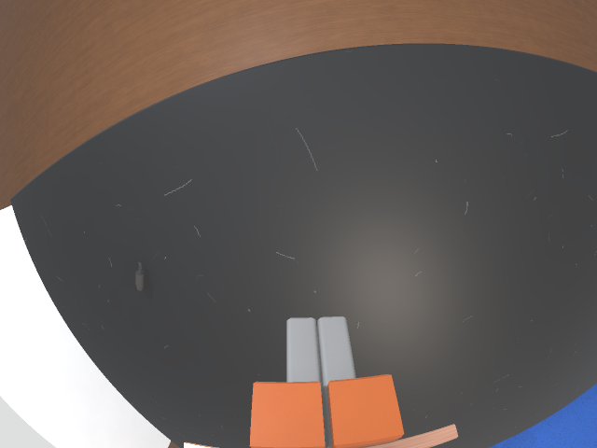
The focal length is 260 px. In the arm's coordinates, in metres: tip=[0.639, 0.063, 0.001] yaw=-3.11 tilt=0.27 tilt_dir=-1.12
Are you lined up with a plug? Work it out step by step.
Plug: pixel (140, 277)
Spot straight below the gripper: (318, 240)
Error right in the picture ≈ -0.177 m
Error up in the picture ≈ -0.047 m
Picture right, in the arm's axes = (cos(yaw), sin(yaw)) = (cos(-3.11), sin(-3.11)) = (-1.000, -0.032)
Picture up, in the arm's axes = (-sin(yaw), cos(yaw)) = (0.032, -1.000)
Move = error right × picture right + error up × picture up = -0.177 × (-1.000, -0.032) + (-0.047) × (0.032, -1.000) = (0.175, 0.053) m
Target = tip + move = (0.639, 0.063) + (0.175, 0.053) = (0.814, 0.116) m
Length of the move = √(0.175² + 0.053²) = 0.183 m
Lined up (within 0.02 m)? 0.183 ≥ 0.02, so no
